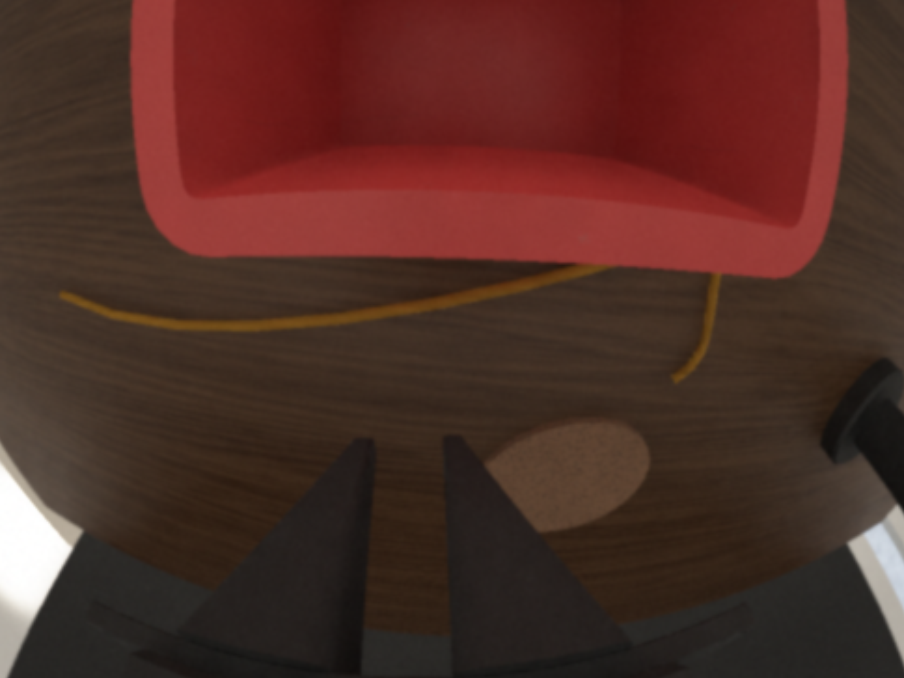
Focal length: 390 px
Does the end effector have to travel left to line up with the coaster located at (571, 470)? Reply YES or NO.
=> NO
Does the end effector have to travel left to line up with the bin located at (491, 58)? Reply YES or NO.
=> NO
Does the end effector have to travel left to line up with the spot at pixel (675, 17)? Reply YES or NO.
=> NO
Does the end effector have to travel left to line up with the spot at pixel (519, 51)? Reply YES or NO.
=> NO
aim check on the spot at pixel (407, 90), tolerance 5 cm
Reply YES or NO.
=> NO
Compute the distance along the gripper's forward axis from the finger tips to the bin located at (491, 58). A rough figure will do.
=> 4 cm
